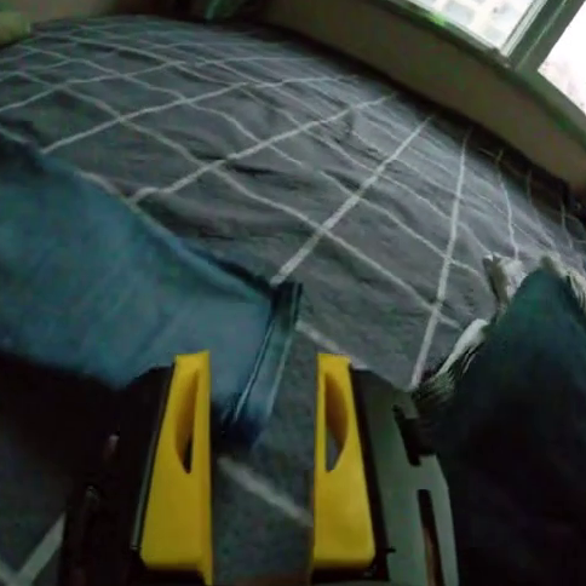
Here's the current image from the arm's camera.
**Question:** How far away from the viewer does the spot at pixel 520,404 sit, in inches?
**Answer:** 8.7 in.

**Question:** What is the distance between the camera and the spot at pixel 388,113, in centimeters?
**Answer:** 138.5 cm.

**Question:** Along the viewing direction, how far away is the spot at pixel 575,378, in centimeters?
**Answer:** 25.2 cm.

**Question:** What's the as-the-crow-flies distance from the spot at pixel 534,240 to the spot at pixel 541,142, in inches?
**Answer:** 43.2 in.

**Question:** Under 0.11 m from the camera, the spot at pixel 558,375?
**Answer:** No.

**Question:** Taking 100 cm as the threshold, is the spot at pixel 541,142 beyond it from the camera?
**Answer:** Yes.

